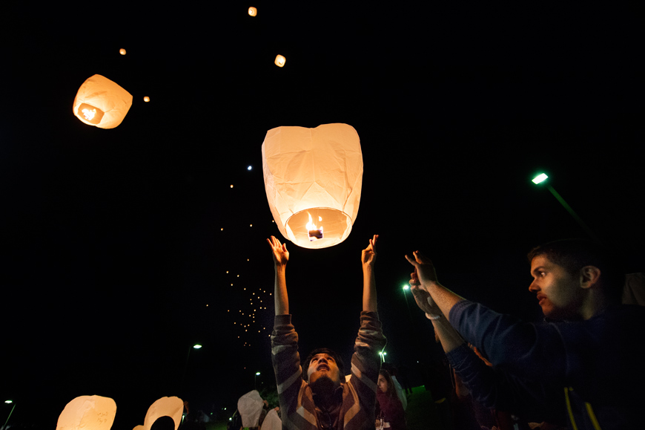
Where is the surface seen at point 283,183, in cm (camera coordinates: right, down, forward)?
(-32, -26, 216)

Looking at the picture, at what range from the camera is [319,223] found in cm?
247

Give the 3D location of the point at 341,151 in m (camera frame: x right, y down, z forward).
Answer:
(0.16, -0.53, 2.21)

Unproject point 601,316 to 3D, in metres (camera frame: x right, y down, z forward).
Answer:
(1.42, 0.52, 1.34)

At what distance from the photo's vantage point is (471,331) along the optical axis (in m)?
1.42

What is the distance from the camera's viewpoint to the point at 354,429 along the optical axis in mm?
2104

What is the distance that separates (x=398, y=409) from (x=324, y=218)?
11.4 feet

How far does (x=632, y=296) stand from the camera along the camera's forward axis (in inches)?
60.4

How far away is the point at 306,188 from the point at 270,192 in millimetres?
378

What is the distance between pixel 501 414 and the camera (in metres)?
2.47

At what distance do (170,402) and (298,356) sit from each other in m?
7.51

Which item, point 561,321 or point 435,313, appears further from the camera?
point 435,313

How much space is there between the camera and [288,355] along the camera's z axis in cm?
228

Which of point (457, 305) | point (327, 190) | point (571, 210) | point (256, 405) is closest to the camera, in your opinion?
point (457, 305)

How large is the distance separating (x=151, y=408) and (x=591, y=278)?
1004 cm

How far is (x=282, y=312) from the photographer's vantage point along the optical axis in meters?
2.47

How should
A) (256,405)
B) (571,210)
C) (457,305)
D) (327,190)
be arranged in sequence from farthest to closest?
1. (256,405)
2. (571,210)
3. (327,190)
4. (457,305)

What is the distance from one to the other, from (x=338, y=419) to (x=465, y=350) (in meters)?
1.25

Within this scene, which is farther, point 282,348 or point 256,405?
point 256,405

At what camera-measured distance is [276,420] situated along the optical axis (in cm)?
429

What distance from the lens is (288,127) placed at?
232 centimetres

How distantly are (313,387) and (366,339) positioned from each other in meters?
0.77

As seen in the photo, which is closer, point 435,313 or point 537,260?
point 537,260
